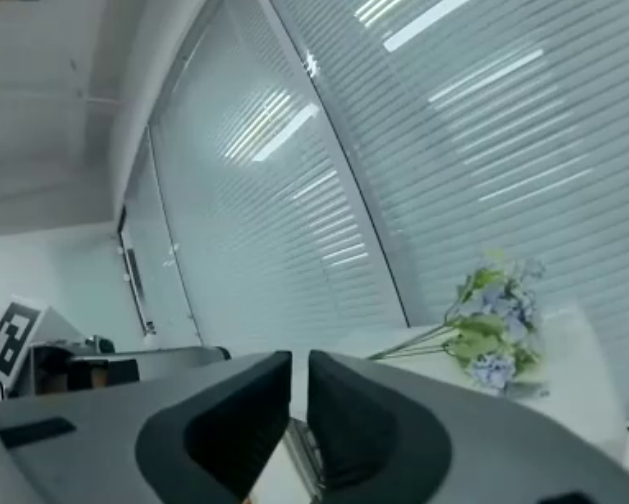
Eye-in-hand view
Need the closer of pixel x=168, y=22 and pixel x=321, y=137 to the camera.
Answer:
pixel x=321, y=137
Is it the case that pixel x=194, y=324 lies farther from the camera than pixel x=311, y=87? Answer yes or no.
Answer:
yes
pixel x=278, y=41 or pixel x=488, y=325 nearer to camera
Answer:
pixel x=488, y=325
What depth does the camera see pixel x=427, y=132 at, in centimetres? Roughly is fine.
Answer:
39
